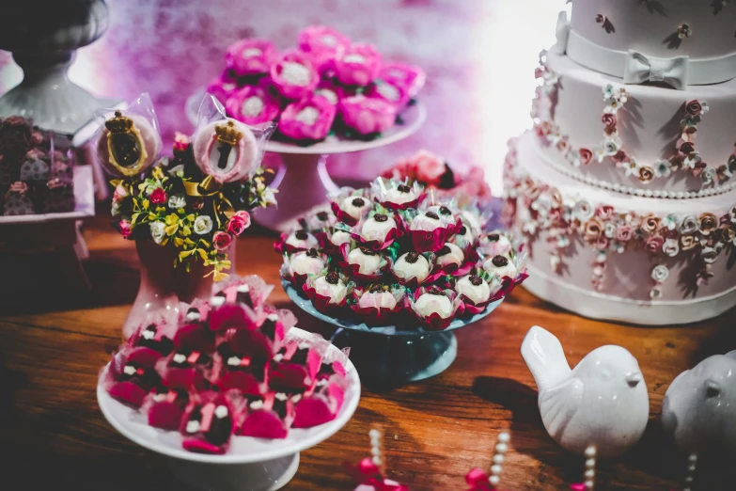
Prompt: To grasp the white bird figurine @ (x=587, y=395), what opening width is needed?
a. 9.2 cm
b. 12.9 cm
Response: a. 9.2 cm

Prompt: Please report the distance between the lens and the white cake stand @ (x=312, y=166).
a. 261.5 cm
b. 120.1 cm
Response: b. 120.1 cm

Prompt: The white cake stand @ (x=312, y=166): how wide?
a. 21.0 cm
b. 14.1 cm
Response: a. 21.0 cm

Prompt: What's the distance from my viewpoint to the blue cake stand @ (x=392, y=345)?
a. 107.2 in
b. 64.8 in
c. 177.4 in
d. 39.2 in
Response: d. 39.2 in

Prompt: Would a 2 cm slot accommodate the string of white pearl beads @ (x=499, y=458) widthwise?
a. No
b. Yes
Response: b. Yes

